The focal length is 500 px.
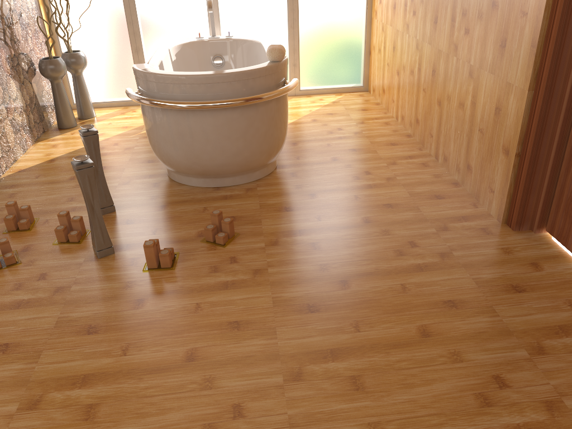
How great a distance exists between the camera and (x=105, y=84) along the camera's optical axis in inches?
175

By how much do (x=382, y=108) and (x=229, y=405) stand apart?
10.6ft

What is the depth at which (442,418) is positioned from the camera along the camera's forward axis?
1.46 metres

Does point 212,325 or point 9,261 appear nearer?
point 212,325

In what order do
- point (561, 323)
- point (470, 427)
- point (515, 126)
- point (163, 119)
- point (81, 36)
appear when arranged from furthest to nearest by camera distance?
point (81, 36) > point (163, 119) > point (515, 126) > point (561, 323) > point (470, 427)

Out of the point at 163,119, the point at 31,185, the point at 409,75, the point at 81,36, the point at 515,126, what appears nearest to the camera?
the point at 515,126

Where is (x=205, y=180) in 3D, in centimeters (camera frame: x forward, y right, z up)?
(290, -47, 20)

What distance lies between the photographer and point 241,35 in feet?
14.4

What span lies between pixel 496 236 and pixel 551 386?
0.92 m

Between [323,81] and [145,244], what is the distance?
9.92 ft

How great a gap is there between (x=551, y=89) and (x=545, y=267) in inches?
29.4

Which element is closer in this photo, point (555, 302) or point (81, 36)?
point (555, 302)

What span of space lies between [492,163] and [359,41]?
2463mm

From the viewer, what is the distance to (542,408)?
1479 millimetres

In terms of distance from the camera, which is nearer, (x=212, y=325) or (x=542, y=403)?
(x=542, y=403)

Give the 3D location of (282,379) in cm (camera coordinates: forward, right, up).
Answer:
(161, -1, -54)

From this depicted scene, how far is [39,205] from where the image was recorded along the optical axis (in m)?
2.79

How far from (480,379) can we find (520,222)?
1.04 metres

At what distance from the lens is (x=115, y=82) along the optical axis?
4451 millimetres

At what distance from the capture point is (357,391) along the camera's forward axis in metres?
1.56

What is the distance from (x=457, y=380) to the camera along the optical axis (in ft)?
5.19

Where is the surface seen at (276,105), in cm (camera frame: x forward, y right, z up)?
(273, -5, 60)

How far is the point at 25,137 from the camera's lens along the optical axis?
11.5 feet
